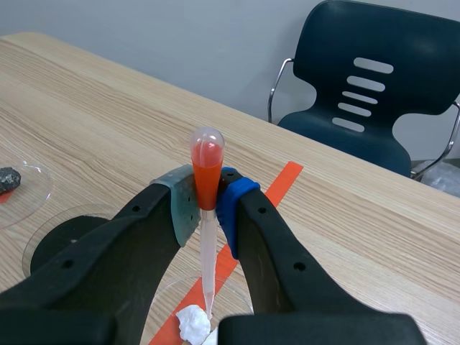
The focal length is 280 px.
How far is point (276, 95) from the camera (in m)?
1.021
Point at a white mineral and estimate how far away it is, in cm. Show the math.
Pixel: (192, 325)
Edge pixels: (179, 328), (209, 322)
Apparent span = √((209 - 179)² + (328 - 322)²) = 31 px
Actual span ≈ 2.2 cm
Depth = focal length × actual span / apparent span = 280 × 2.2 / 31 = 19.9 cm
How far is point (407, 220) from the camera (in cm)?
30.2
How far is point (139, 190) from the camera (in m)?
0.304
